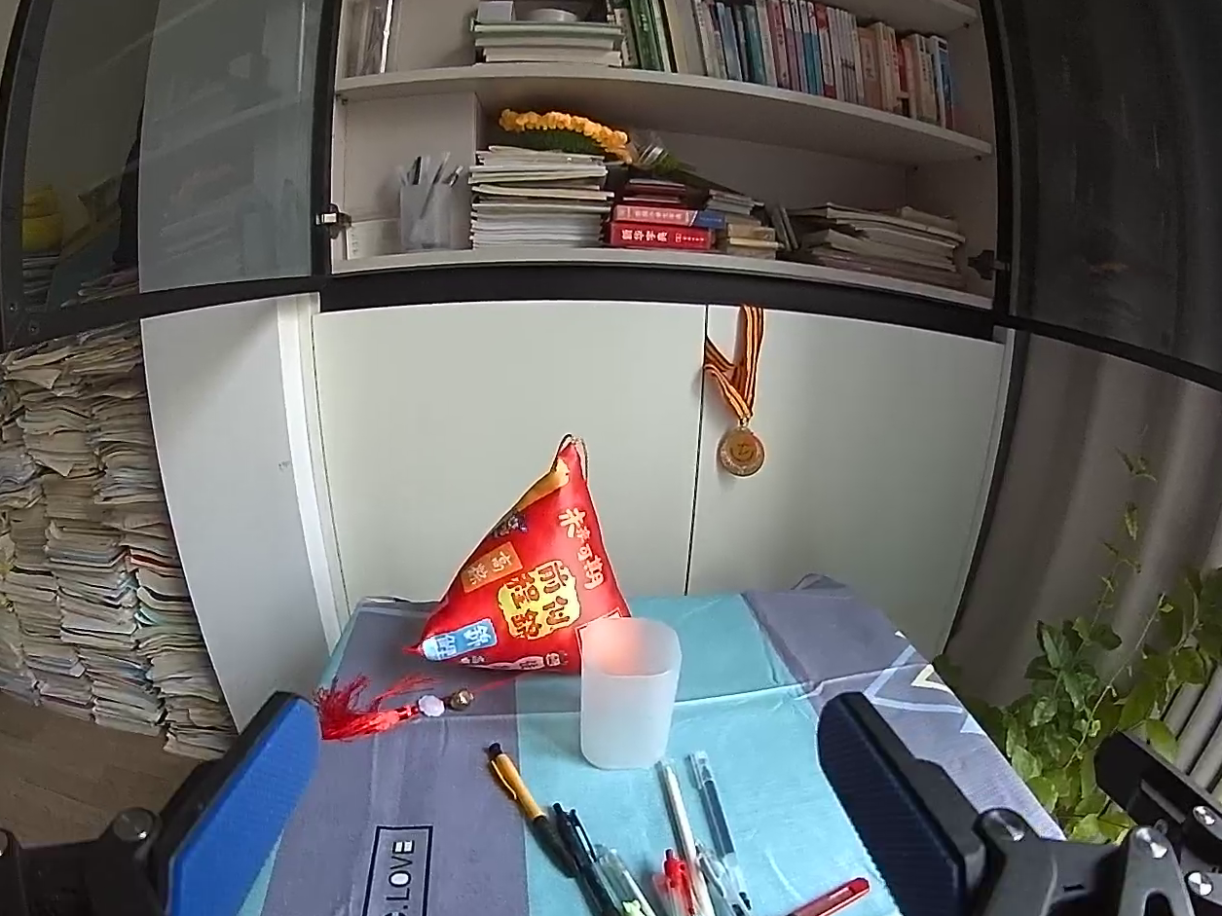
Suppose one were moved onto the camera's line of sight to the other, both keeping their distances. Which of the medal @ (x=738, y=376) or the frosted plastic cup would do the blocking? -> The frosted plastic cup.
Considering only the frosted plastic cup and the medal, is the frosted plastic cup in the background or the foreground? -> The foreground.
